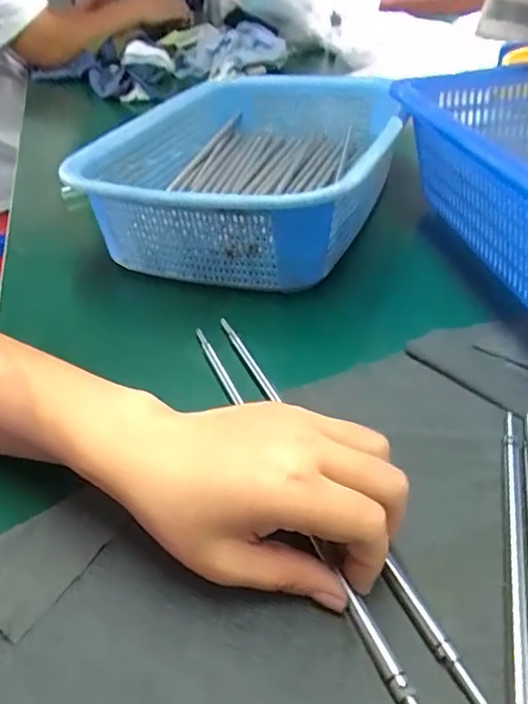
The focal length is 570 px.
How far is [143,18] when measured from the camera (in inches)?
42.63

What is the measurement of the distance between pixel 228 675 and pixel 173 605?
0.127ft

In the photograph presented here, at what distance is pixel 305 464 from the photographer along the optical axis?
224mm

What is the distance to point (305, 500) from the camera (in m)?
0.217

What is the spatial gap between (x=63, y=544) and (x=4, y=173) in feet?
3.267

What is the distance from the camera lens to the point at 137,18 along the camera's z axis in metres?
1.091

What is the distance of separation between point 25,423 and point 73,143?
0.886 metres

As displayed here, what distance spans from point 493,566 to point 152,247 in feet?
1.038

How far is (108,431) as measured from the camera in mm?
251

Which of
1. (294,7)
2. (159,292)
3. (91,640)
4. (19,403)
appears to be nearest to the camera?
(91,640)

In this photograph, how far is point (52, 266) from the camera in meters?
1.155

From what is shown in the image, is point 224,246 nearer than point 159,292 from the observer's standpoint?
Yes

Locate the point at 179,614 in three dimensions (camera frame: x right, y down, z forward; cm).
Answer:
(-3.7, 11.3, 24.3)

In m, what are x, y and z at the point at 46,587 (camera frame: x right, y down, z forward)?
(-0.098, 0.107, 0.254)

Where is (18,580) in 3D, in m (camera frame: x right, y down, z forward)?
(-0.112, 0.104, 0.256)

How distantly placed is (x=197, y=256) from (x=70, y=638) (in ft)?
0.906

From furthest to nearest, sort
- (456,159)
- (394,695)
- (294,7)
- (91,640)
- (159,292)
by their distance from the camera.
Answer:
(159,292) → (294,7) → (456,159) → (91,640) → (394,695)

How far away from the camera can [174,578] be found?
0.259m

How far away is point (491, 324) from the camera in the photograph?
0.399 meters

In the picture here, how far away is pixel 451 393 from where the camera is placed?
1.133 ft

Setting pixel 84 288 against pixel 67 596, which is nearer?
pixel 67 596

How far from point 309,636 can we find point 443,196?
37.8 cm
